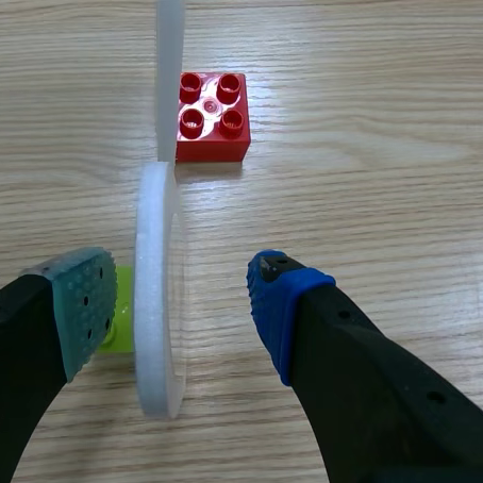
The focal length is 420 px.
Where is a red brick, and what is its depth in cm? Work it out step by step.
Location: (214, 131)
Endpoints: (213, 73), (213, 162)
Apparent size = 162 - 73 = 89 px
Real size ≈ 3.8 cm
Distance = focal length * real size / apparent size = 420 * 3.8 / 89 = 17.9 cm
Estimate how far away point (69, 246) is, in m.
0.18
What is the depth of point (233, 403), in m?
0.18
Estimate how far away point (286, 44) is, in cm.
21.0
